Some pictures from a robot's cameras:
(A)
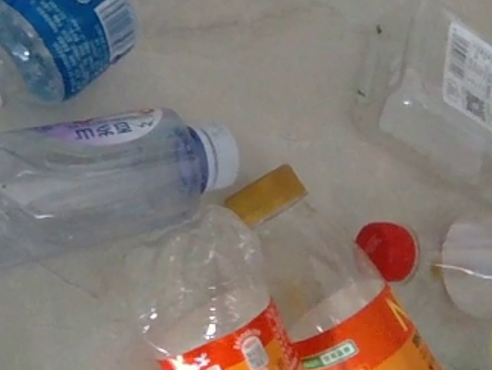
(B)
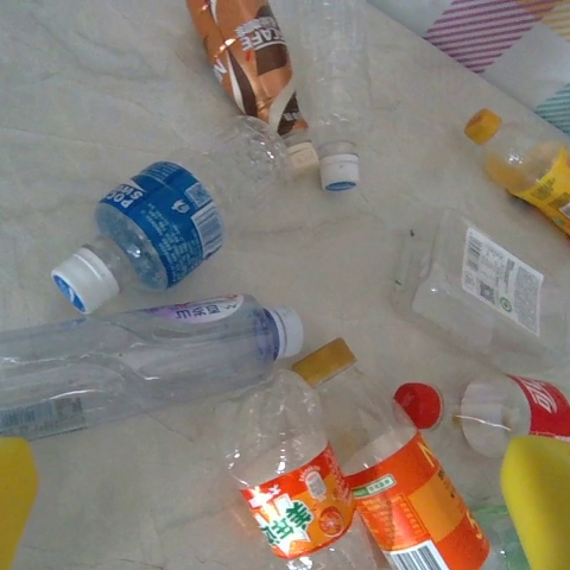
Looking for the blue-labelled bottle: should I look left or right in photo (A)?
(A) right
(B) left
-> B
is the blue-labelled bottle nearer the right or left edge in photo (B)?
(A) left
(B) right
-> A
